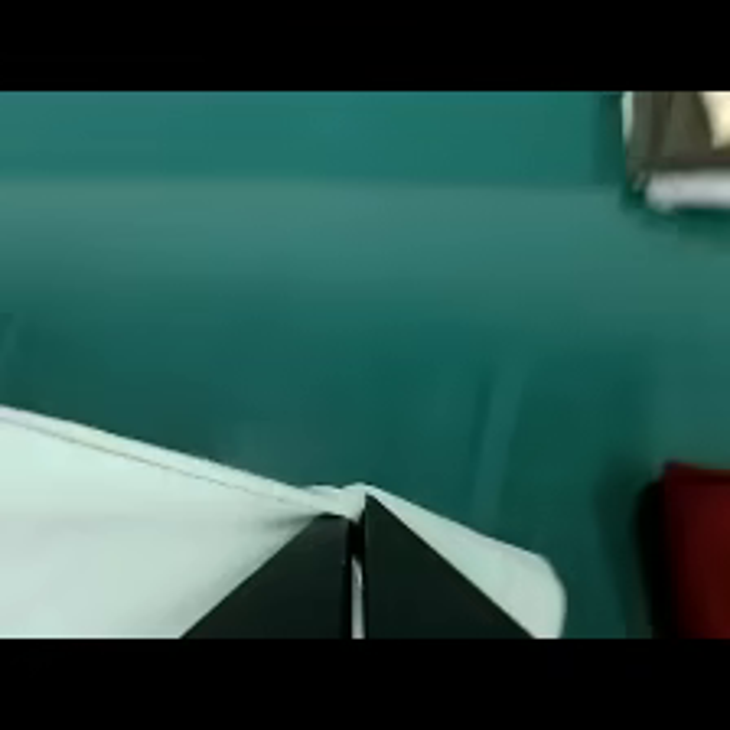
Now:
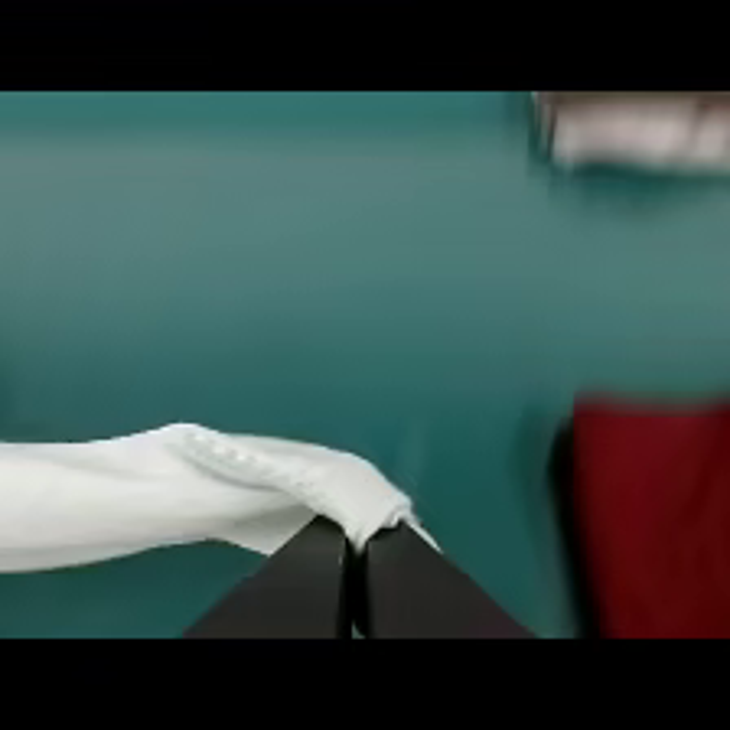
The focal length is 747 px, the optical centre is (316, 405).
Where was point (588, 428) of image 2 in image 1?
[675, 497]
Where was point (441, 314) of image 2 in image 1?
[516, 348]
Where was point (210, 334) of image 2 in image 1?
[262, 371]
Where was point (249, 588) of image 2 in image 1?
on the gripper
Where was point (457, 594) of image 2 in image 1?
on the gripper
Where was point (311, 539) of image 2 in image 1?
on the gripper
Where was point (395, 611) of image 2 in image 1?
on the gripper
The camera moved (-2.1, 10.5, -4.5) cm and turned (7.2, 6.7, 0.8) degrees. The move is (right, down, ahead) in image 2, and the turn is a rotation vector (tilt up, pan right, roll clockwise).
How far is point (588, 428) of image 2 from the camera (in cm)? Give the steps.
In image 1: (675, 497)
Lens distortion: small
With the camera's turn undone = (675, 497) rotated by (-7.2, -6.7, -0.8) degrees = (581, 583)
Shift in y = 583 - 428 = 155 px
Pixels from centre = 583 - 405 = 178 px
Depth = (focal length * move down - pixels from centre * move ahead) / shift = (747 * 10.5 - 178 * (-4.5)) / 155 = (7843.5 - (-801)) / 155 = 8644.5 / 155 = 55.8 cm
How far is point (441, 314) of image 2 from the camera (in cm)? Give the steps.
In image 1: (516, 348)
Lens distortion: small
With the camera's turn undone = (516, 348) rotated by (-7.2, -6.7, -0.8) degrees = (424, 440)
Shift in y = 440 - 314 = 126 px
Pixels from centre = 440 - 405 = 35 px
Depth = (focal length * move down - pixels from centre * move ahead) / shift = (747 * 10.5 - 35 * (-4.5)) / 126 = (7843.5 - (-157.5)) / 126 = 8001 / 126 = 63.5 cm
